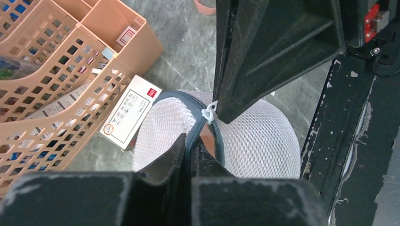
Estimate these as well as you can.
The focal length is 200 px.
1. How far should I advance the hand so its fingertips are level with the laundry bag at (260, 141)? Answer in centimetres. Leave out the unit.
1.3
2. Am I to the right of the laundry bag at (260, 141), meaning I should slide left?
no
